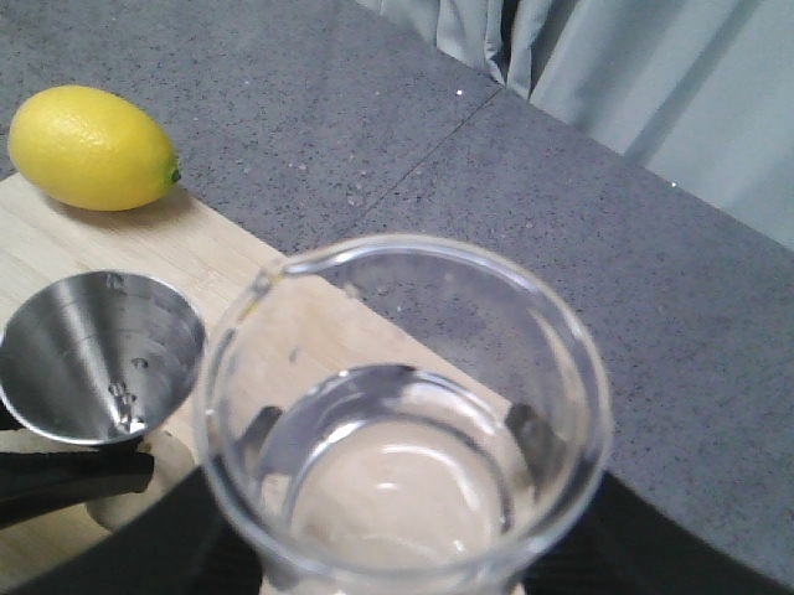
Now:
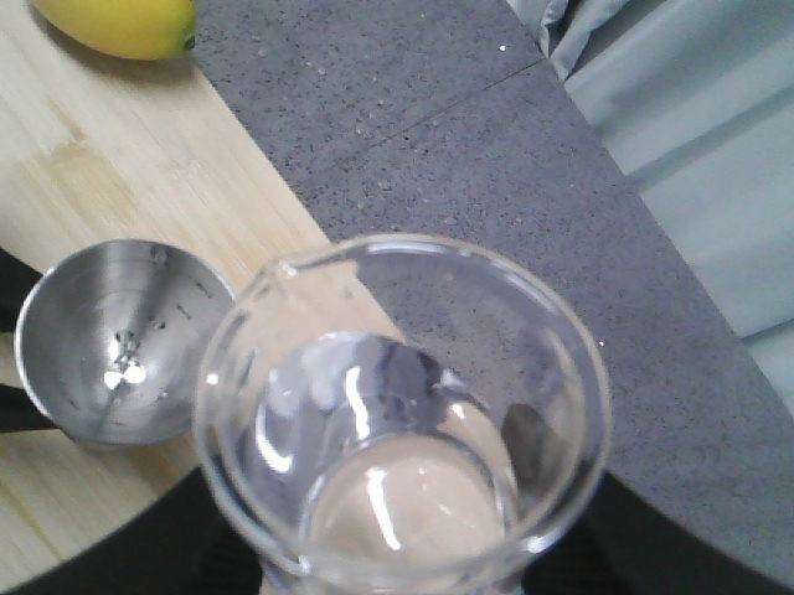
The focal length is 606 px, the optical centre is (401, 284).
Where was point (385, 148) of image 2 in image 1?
[380, 208]
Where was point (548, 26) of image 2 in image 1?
[493, 58]
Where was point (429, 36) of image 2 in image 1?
[389, 107]
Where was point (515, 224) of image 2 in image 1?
[527, 231]
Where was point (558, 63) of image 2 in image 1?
[516, 86]
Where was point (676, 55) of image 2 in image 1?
[614, 30]
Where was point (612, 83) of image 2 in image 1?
[570, 80]
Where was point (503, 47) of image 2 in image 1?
[460, 92]
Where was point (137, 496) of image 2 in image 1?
hidden
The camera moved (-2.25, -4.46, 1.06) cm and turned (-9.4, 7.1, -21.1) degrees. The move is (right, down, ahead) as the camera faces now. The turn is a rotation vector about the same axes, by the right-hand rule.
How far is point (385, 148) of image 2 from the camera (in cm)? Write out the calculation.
Match in image 1: (380, 208)
Lens distortion: small
Without the rotation = (380, 208) rotated by (9.4, -7.1, 21.1) degrees = (353, 88)
Disparity in y = 88 - 148 = -60 px
Pixels from centre = 88 - 284 = -196 px
Depth = (focal length · move down - pixels from centre · move ahead) / disparity = (606 · (-4.46) - (-196) · 1.06) / (-60) = (-2702.76 - (-207.76)) / (-60) = -2495 / (-60) = 41.6 cm
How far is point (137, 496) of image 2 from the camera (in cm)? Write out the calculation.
Match in image 1: hidden, so can't triangulate
Estimated depth ≈ 24.6 cm
